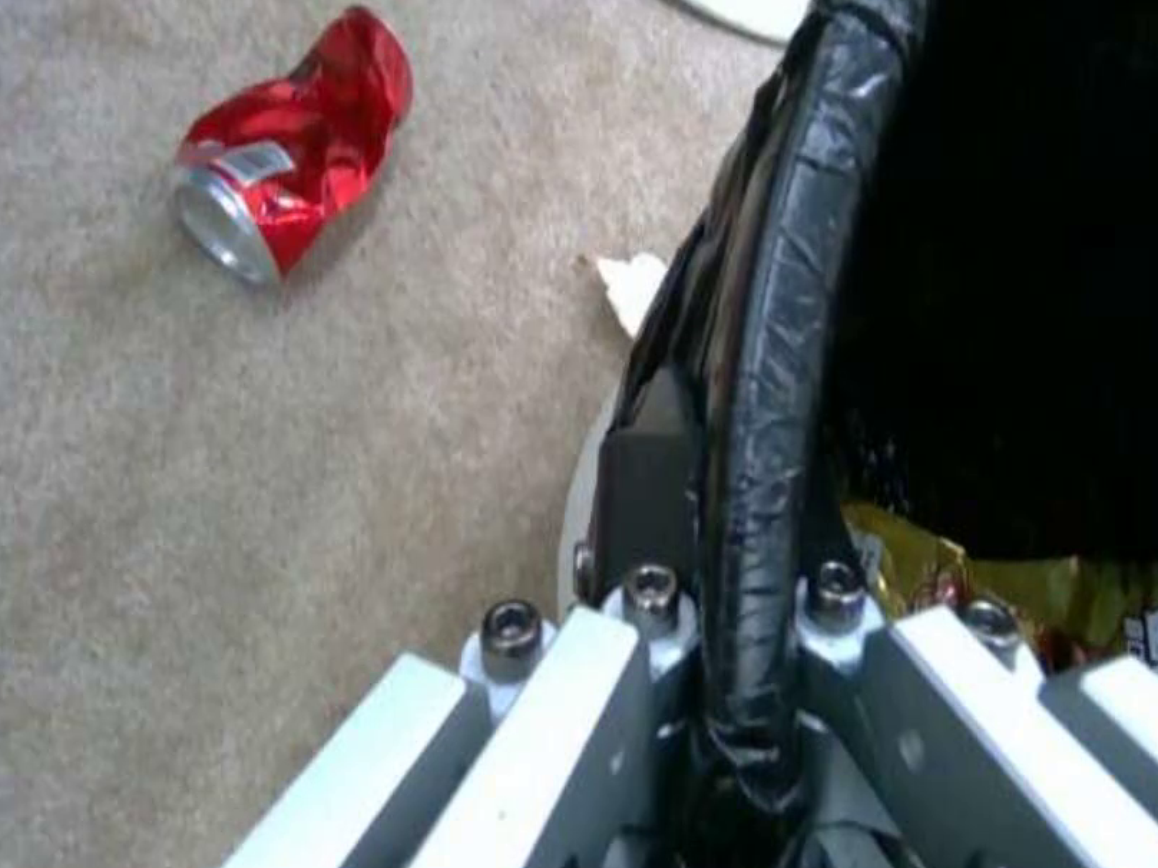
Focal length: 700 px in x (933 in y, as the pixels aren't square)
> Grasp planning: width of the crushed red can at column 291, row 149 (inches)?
~3.0 inches
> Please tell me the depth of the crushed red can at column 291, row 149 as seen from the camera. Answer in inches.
~12.8 inches
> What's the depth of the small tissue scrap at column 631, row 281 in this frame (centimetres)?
~44.4 centimetres
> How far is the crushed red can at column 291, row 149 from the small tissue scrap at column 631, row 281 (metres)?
~0.201 metres
